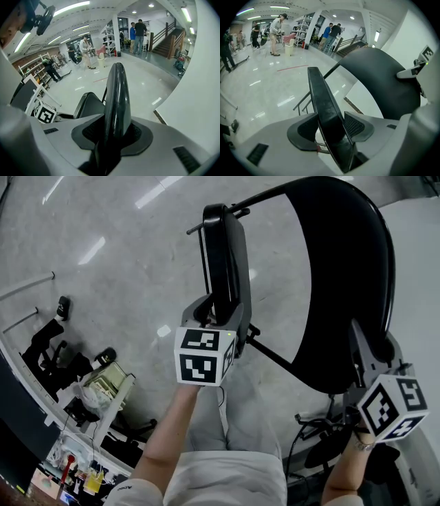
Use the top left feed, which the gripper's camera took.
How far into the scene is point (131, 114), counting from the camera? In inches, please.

35 in

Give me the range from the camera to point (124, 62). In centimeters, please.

254 cm

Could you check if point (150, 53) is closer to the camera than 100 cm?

no

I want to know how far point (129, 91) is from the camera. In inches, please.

50 in

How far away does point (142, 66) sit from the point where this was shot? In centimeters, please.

194 cm

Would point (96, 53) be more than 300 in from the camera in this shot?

no

